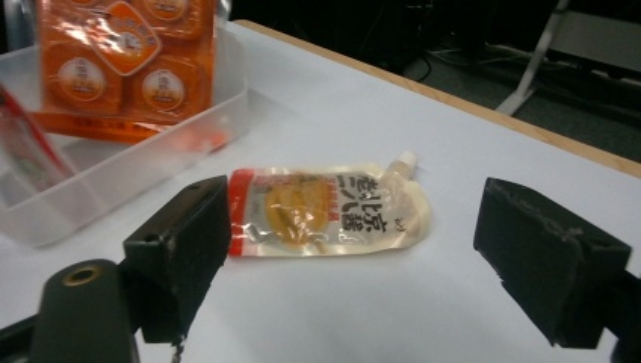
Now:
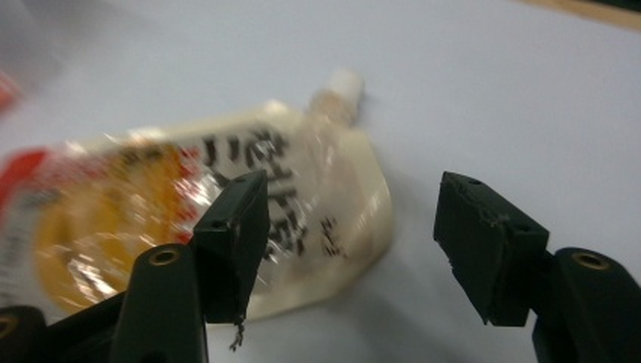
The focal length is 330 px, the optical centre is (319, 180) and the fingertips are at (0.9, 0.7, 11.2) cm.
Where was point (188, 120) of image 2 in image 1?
[322, 166]
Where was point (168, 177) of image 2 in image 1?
[322, 189]
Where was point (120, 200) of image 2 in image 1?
[301, 195]
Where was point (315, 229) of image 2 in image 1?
[391, 221]
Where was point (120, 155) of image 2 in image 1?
[296, 176]
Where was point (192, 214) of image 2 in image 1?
[336, 206]
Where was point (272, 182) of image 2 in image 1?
[370, 199]
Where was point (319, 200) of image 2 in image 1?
[393, 210]
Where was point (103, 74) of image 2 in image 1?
[273, 136]
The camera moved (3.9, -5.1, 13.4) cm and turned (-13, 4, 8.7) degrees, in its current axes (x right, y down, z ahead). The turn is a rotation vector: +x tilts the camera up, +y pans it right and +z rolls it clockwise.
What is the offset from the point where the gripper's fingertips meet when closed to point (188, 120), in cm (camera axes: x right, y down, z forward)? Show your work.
Same point in image 1: (322, 166)
Lens distortion: small
Without the rotation = (322, 166) rotated by (13, -4, -8.7) degrees = (291, 91)
Disparity in x = 291 - 188 = 103 px
Pixels from centre = 291 - 319 = -28 px
Depth = (focal length * move right - pixels from centre * move ahead) / disparity = (330 * 3.9 - (-28) * 13.4) / 103 = (1287 - (-375.2)) / 103 = 1662.2 / 103 = 16.1 cm
Right of the camera = (x - centre x) * depth / focal length = (188 - 319) * 16.1 / 330 = -6.4 cm
Down from the camera = (y - centre y) * depth / focal length = (120 - 180) * 16.1 / 330 = -2.9 cm
Offset = (right, down, depth) - fingertips = (-6.4, -2.9, 16.1) - (0.9, 0.7, 11.2) = (-7.3, -3.6, 4.9) cm
Between the fingers? no
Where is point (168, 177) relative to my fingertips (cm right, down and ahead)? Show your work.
Same point in image 1: (322, 189)
Lens distortion: small
Without the rotation = (322, 189) rotated by (13, -4, -8.7) degrees = (294, 115)
Disparity in x = 294 - 168 = 126 px
Pixels from centre = 294 - 319 = -25 px
Depth = (focal length * move right - pixels from centre * move ahead) / disparity = (330 * 3.9 - (-25) * 13.4) / 126 = (1287 - (-335)) / 126 = 1622 / 126 = 12.9 cm
Right of the camera = (x - centre x) * depth / focal length = (168 - 319) * 12.9 / 330 = -5.9 cm
Down from the camera = (y - centre y) * depth / focal length = (177 - 180) * 12.9 / 330 = -0.1 cm
Offset = (right, down, depth) - fingertips = (-5.9, -0.1, 12.9) - (0.9, 0.7, 11.2) = (-6.8, -0.8, 1.7) cm
Between the fingers? no
